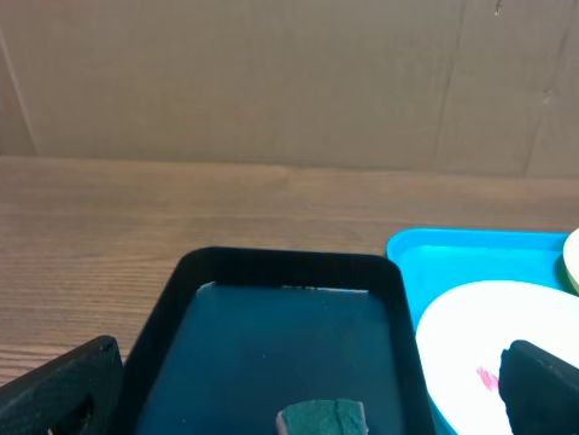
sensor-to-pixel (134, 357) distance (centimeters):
26
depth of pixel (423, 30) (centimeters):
51
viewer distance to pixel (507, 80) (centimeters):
53
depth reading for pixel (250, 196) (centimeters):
53
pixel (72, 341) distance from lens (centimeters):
32
